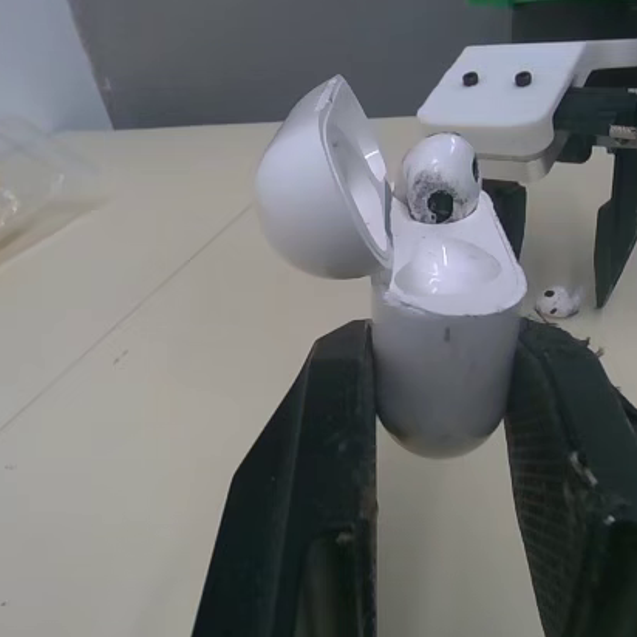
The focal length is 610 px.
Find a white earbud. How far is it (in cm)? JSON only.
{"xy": [438, 184], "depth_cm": 8.5}
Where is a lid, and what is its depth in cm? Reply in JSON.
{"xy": [320, 184], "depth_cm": 7.3}
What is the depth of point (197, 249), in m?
0.397
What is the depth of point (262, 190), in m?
0.076
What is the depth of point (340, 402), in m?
0.072
